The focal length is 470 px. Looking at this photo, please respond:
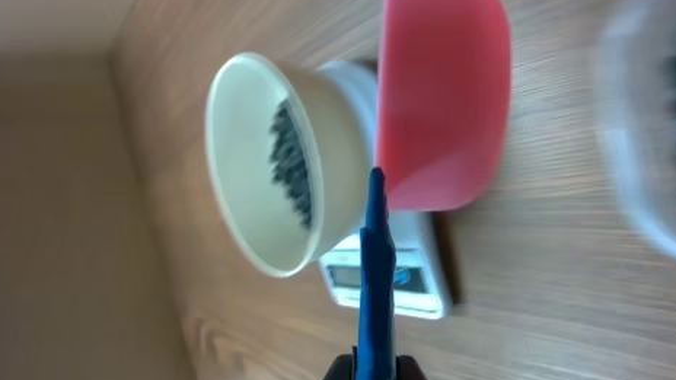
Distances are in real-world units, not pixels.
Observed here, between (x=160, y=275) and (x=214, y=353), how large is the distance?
0.24 meters

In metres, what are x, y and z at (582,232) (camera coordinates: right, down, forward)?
(0.146, 0.025, 0.270)

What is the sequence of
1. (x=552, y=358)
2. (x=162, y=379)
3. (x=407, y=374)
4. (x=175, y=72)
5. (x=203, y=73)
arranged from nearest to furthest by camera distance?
(x=407, y=374) → (x=552, y=358) → (x=203, y=73) → (x=175, y=72) → (x=162, y=379)

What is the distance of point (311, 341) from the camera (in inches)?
22.91

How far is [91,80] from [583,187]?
1010 mm

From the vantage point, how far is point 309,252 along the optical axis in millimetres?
324

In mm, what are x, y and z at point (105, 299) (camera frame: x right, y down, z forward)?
(-472, 224, 997)

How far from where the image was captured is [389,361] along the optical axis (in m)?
0.07

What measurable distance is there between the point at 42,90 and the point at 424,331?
2.994ft

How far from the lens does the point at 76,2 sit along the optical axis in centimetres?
76.7

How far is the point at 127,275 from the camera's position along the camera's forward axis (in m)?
1.02

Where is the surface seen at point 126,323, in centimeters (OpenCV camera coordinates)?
(-43.9, 28.0, 101.2)

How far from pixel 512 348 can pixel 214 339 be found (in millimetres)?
681

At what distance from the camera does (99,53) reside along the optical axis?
997 mm

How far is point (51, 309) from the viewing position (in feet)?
3.10

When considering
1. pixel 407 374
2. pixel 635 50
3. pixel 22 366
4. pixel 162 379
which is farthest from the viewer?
pixel 162 379

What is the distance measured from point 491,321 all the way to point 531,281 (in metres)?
0.05

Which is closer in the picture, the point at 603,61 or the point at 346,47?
the point at 603,61

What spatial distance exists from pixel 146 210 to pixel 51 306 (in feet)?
0.83

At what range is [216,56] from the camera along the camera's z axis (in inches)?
24.17

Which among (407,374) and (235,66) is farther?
(235,66)

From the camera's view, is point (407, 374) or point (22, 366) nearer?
point (407, 374)

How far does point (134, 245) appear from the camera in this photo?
1.04m
